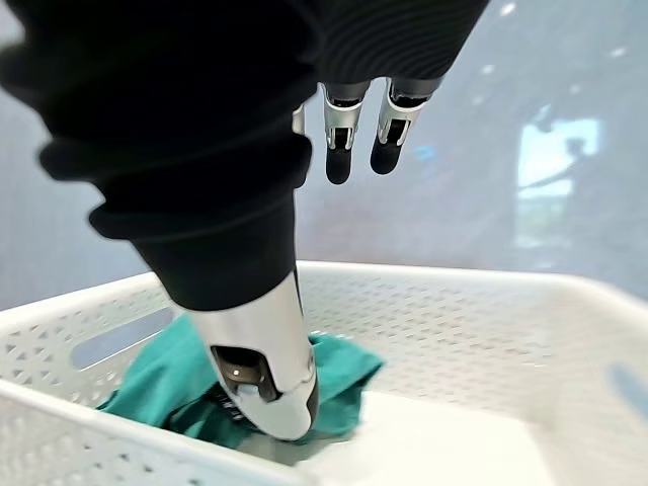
**Question:** Find the distance between the point at (333, 327) and the camera. (in mm) Tell me briefly.
**Answer:** Roughly 301 mm from the viewpoint.

**Question:** Find the distance between the point at (474, 387) and the camera. (in mm) Tell me briefly.
**Answer:** Roughly 272 mm from the viewpoint.

**Question:** Find the distance between the point at (486, 221) and the camera. (in mm) Tell me briefly.
**Answer:** Roughly 433 mm from the viewpoint.

**Question:** Find the distance between the point at (576, 309) and the camera. (in mm) Tell me briefly.
**Answer:** Roughly 227 mm from the viewpoint.

**Question:** Find the distance between the point at (340, 173) and the camera. (in mm) Tell me briefly.
**Answer:** Roughly 179 mm from the viewpoint.

**Question:** Find the distance between the point at (530, 375) and the camera. (in mm) Tell me briefly.
**Answer:** Roughly 255 mm from the viewpoint.

